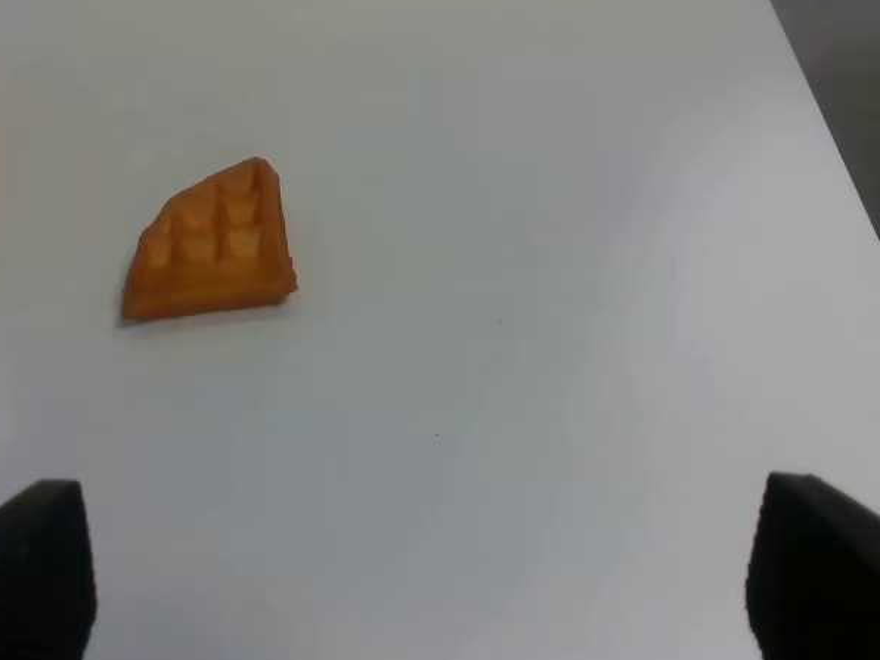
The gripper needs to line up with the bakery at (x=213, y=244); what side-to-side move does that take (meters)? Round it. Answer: 0.09 to the left
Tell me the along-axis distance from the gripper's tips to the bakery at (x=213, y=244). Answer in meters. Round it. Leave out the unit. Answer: 0.34
